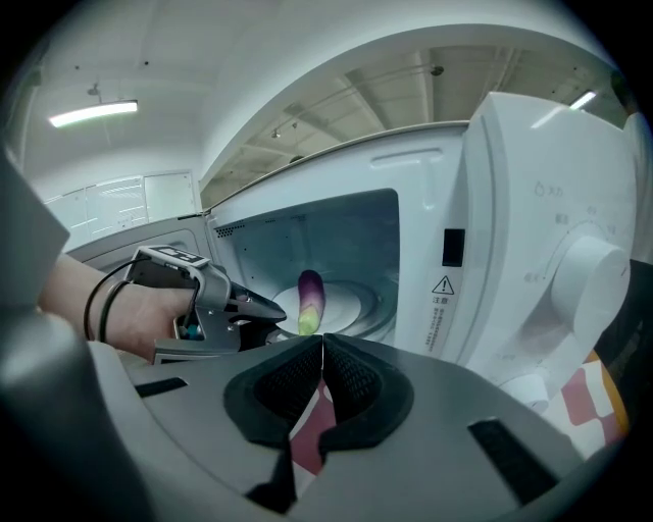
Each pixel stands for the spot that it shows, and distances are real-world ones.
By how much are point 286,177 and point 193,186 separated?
3514 millimetres

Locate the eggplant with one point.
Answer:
[309, 298]

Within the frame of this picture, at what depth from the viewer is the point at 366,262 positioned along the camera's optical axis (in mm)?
374

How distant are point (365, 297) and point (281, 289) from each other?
0.21m

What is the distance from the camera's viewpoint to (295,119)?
2.69 meters

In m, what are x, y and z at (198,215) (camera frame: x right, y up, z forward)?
(-0.214, 0.069, 0.209)

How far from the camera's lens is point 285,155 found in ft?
13.84

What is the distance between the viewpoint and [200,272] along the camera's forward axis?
12.5cm

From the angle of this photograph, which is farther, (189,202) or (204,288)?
(189,202)

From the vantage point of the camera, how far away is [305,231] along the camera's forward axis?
440 millimetres

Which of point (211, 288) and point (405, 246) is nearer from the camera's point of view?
point (405, 246)

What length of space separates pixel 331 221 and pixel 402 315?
0.32m

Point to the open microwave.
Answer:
(551,246)

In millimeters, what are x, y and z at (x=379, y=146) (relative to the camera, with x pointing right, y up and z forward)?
(32, 67, 78)

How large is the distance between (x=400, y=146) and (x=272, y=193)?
0.11 metres

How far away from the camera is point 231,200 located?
172 mm

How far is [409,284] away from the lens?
0.312 feet

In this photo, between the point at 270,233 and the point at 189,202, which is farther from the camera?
the point at 189,202

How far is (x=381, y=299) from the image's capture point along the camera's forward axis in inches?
10.69
